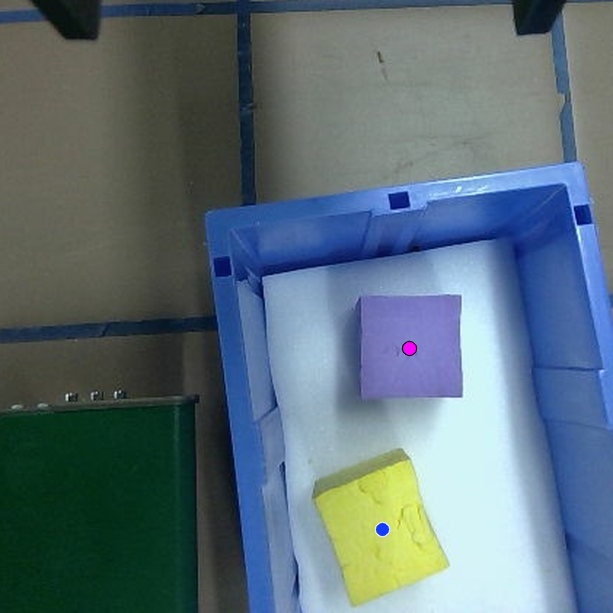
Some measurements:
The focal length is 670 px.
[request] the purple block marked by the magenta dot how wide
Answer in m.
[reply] 0.058
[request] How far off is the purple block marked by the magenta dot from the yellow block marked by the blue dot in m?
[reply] 0.102
